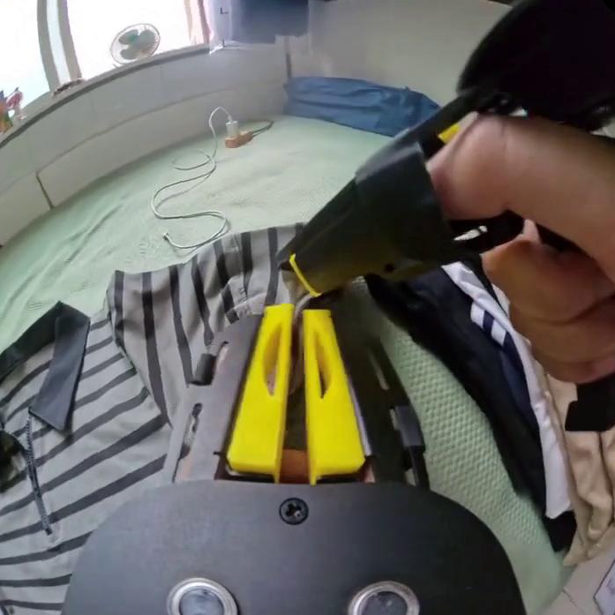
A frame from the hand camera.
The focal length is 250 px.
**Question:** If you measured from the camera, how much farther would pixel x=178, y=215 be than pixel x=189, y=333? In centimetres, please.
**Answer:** 23.2

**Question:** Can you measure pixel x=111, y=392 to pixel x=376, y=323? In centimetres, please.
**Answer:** 32.1

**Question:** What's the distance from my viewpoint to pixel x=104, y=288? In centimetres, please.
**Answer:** 37.1

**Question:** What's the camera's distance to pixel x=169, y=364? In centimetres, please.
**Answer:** 23.8

